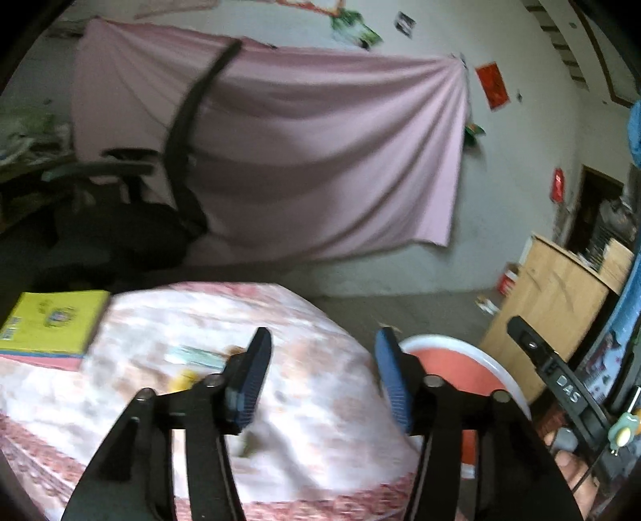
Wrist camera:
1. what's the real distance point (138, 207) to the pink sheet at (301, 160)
65.2 centimeters
